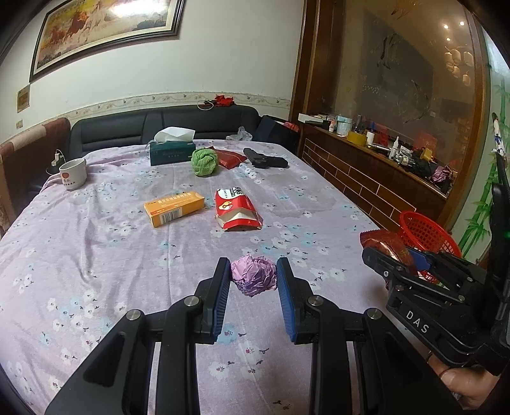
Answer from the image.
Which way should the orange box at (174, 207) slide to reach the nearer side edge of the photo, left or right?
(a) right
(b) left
b
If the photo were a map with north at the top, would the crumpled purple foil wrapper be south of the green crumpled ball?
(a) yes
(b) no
a
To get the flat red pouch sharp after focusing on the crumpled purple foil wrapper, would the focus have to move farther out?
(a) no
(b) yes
b
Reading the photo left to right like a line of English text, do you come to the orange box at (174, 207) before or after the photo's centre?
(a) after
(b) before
b
